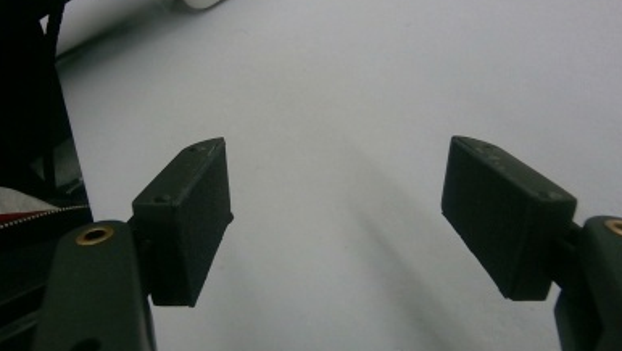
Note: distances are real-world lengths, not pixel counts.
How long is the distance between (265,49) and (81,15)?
0.308 metres

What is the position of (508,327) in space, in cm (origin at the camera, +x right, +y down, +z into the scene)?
(7.3, 5.7, 13.0)

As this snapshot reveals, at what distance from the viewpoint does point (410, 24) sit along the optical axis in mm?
242

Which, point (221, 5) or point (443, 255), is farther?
point (221, 5)

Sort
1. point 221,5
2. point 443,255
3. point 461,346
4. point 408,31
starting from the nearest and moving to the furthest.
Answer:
point 461,346, point 443,255, point 408,31, point 221,5

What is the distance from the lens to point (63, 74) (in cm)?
35.6

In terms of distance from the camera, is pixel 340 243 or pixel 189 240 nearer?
pixel 189 240

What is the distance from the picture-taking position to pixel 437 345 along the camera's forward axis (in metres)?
0.134

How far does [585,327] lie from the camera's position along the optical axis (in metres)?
0.062

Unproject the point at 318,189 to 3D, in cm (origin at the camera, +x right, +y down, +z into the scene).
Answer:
(0.4, 0.7, 18.9)

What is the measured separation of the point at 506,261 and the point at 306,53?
0.705ft

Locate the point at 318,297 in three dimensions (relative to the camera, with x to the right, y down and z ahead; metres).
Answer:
(0.003, 0.054, 0.157)

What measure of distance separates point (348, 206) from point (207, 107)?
5.54 inches

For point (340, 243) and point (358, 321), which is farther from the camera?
point (340, 243)

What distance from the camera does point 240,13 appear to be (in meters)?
0.317

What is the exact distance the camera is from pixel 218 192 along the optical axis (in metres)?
0.097

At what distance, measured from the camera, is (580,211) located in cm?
14.5

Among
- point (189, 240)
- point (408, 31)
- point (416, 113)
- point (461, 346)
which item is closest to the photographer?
point (189, 240)

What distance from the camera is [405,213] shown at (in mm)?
167

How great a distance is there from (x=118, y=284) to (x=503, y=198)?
0.080 metres

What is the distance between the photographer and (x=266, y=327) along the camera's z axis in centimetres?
15.6

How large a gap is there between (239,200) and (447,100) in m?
0.131

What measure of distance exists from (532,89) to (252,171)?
0.162 m
